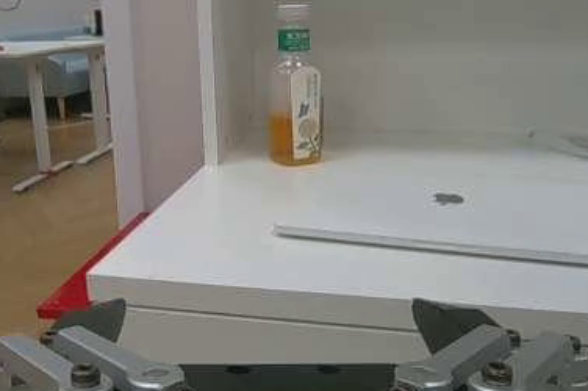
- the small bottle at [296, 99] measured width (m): 0.057
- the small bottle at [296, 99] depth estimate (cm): 72.1
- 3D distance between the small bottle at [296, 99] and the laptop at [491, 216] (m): 0.275
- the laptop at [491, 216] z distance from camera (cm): 52.5
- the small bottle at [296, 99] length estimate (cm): 18.6
